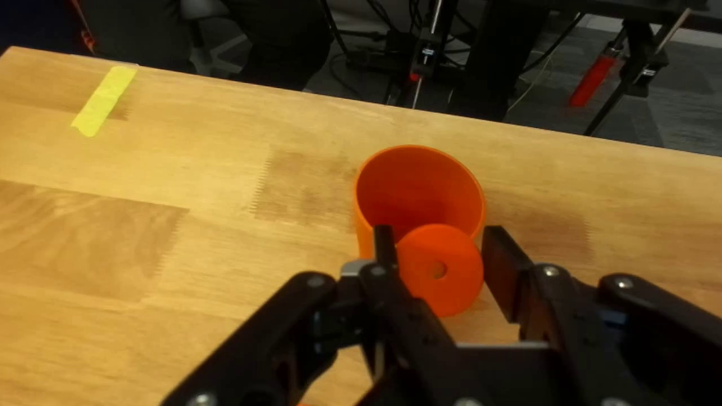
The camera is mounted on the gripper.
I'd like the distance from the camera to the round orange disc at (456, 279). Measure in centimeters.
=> roughly 16.1 centimetres
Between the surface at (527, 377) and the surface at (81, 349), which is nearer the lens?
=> the surface at (527, 377)
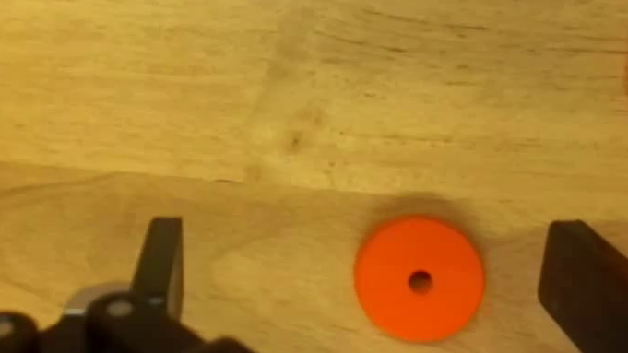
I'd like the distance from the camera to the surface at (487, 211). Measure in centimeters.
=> roughly 20.8 centimetres
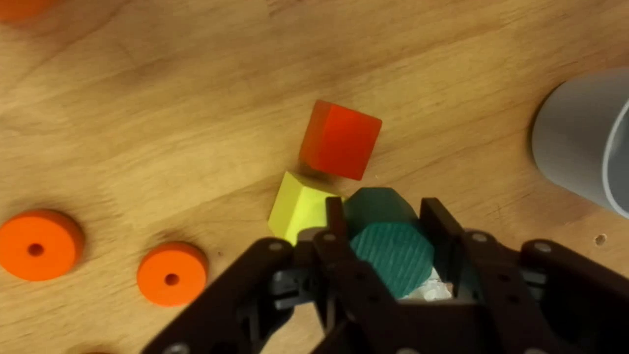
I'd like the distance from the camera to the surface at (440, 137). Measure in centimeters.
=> roughly 22.3 centimetres
